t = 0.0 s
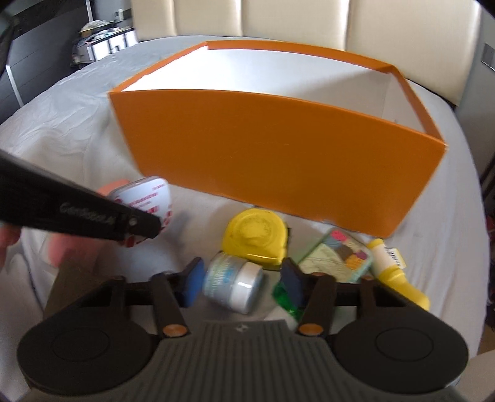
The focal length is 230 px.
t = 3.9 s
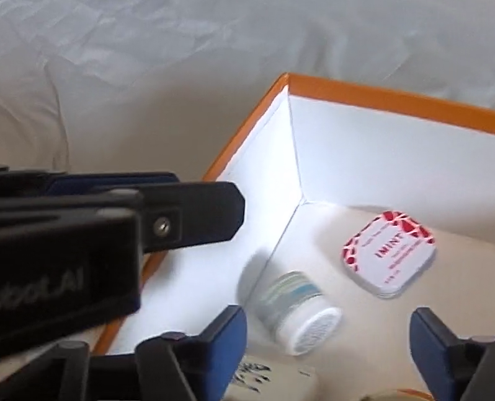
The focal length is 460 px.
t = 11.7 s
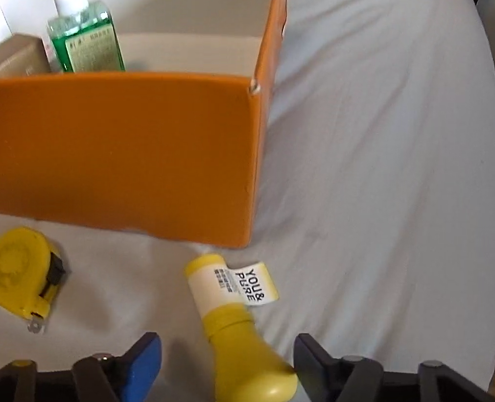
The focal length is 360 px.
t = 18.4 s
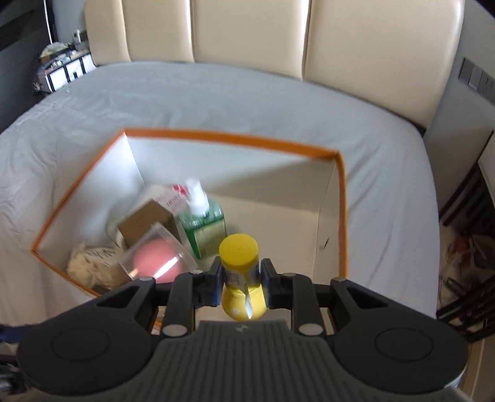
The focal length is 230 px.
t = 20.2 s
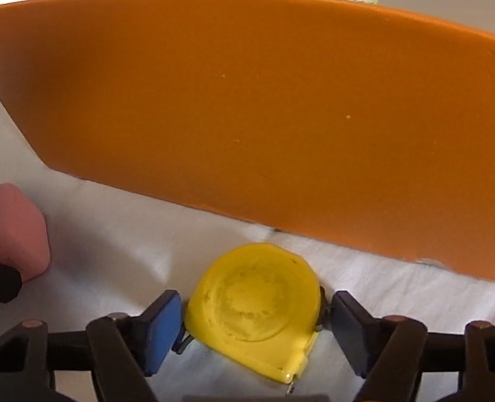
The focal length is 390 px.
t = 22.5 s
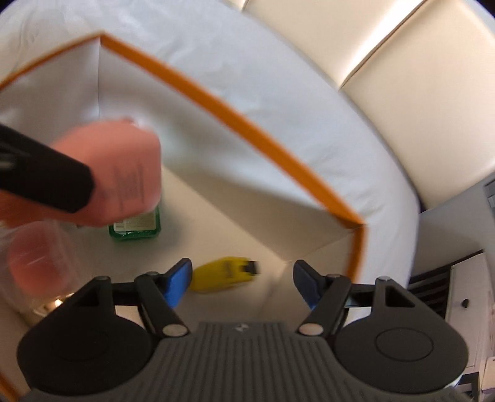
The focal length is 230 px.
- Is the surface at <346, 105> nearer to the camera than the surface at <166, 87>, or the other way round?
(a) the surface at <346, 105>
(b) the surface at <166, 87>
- (b) the surface at <166, 87>
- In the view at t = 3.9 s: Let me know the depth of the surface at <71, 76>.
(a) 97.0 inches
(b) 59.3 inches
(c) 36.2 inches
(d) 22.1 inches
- (d) 22.1 inches
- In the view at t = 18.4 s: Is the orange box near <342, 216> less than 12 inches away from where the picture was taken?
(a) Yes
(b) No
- (a) Yes
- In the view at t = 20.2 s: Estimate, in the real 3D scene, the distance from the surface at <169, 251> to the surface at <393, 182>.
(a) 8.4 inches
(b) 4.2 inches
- (b) 4.2 inches
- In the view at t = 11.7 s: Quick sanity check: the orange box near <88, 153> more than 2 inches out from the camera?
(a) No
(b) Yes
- (b) Yes
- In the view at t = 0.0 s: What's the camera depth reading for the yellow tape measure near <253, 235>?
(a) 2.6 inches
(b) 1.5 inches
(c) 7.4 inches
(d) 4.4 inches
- (c) 7.4 inches
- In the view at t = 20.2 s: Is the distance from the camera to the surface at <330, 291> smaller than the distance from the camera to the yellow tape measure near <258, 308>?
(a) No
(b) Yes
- (a) No
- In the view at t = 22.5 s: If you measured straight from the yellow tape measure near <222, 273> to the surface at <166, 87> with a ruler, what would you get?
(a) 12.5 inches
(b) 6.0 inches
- (b) 6.0 inches
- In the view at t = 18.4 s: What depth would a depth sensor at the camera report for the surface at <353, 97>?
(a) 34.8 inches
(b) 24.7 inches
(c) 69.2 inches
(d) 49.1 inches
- (b) 24.7 inches
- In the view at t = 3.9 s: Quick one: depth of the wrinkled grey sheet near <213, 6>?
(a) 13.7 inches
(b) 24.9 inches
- (b) 24.9 inches
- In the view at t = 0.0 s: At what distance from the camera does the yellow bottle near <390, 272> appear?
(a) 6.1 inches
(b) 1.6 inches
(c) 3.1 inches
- (a) 6.1 inches
